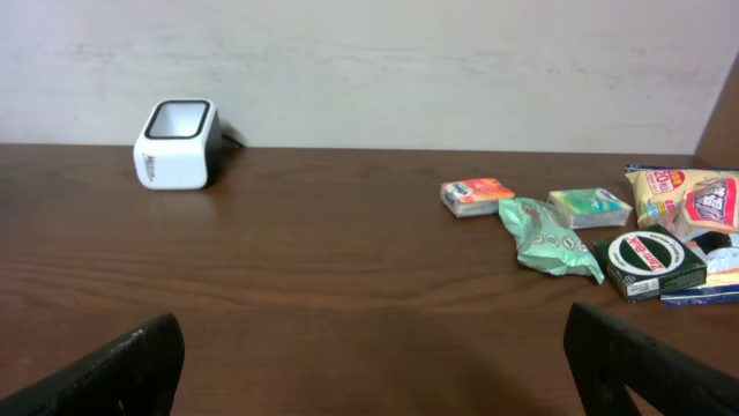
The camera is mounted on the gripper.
In terms of distance to the camera, between the green pouch @ (549, 240) and the orange packet @ (476, 195) the larger belongs to the orange packet.
The picture puts the round label @ (647, 260) at a depth of 33.9 cm.
The picture puts pixel (56, 168) at a depth of 54.5 cm.
Along the optical axis, the teal packet @ (591, 207) lies beyond pixel (545, 290) by 8.0 cm.
Depth comparison of the snack bag @ (687, 198) and pixel (49, 188): the farther is pixel (49, 188).
